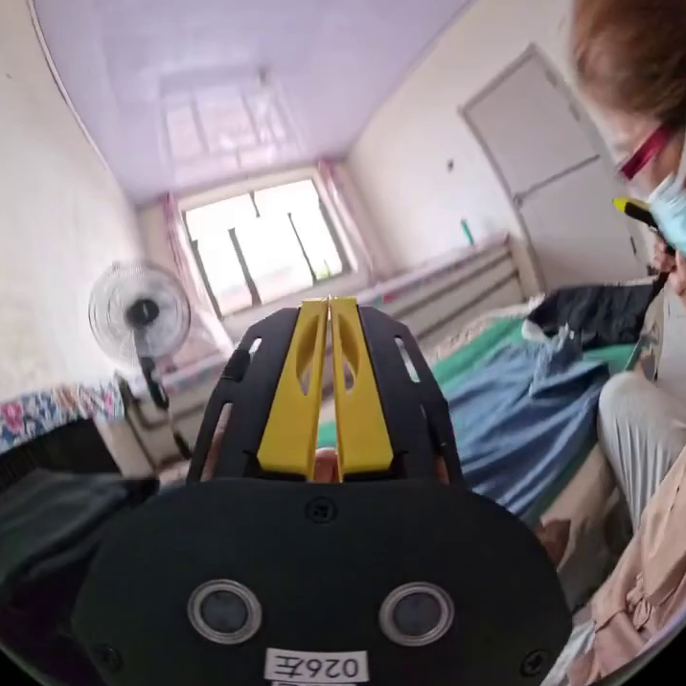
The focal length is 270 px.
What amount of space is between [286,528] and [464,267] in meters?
3.325

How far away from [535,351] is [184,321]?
1955 mm

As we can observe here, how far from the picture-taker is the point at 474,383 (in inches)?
47.09

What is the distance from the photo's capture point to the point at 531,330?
1.239 m

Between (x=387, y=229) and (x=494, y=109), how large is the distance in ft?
9.671

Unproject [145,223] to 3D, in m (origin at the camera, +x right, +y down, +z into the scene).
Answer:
(-3.365, -1.920, 3.491)

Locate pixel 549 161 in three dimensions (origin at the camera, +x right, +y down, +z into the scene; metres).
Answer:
(2.492, -2.003, 2.140)

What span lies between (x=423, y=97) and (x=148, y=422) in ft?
16.863

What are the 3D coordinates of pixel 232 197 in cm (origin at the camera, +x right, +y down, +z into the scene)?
(-198.1, -255.1, 408.5)

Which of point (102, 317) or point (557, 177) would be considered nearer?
point (102, 317)

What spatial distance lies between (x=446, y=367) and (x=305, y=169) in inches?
192.11

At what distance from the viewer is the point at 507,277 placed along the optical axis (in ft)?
10.664

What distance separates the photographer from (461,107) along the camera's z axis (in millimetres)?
2502

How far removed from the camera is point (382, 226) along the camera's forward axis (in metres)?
4.953

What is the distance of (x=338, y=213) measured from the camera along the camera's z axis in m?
4.668

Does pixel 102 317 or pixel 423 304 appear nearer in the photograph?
pixel 102 317

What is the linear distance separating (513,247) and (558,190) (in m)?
1.044

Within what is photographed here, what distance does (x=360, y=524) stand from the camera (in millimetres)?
50

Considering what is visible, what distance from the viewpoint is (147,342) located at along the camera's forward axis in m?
1.368

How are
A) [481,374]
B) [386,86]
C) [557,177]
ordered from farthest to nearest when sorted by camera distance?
[386,86] → [557,177] → [481,374]

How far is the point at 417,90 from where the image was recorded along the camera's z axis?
2.774 metres

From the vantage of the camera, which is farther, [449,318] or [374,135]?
[374,135]

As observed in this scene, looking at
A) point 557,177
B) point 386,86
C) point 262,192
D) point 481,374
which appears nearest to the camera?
point 481,374
